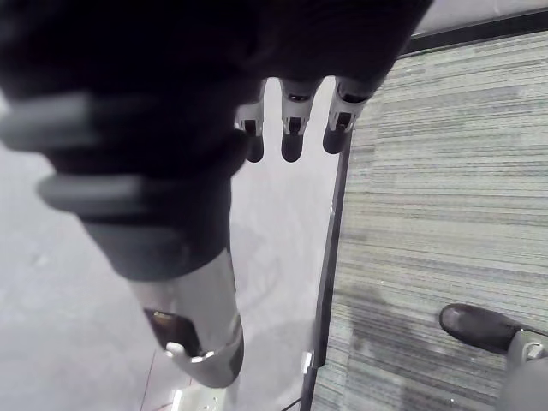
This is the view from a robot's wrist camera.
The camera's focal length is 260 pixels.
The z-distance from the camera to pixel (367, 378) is 56.5 centimeters.
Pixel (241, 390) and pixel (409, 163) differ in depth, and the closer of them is pixel (241, 390).
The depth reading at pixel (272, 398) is 42.2 centimeters.
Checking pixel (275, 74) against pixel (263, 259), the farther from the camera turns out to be pixel (263, 259).
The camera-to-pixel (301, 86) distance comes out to 10.2 centimeters.
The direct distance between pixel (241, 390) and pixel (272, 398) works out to 9.9 centimeters.
